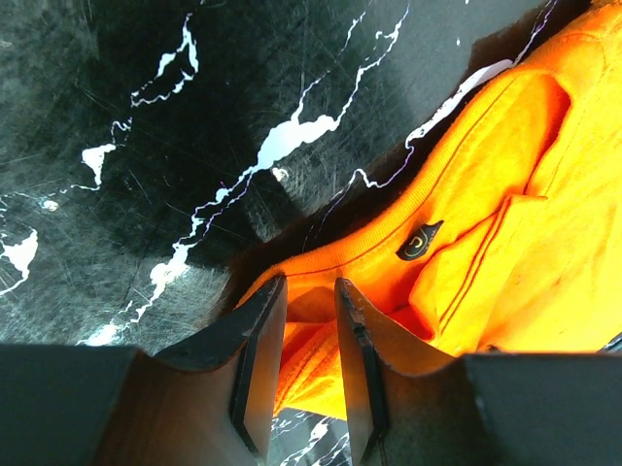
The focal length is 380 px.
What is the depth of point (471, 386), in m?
0.033
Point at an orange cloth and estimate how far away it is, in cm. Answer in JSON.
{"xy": [542, 131], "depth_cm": 15.8}
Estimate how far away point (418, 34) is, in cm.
11.2
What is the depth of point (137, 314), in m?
0.131
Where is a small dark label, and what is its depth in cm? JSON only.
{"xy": [420, 242], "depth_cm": 16.4}
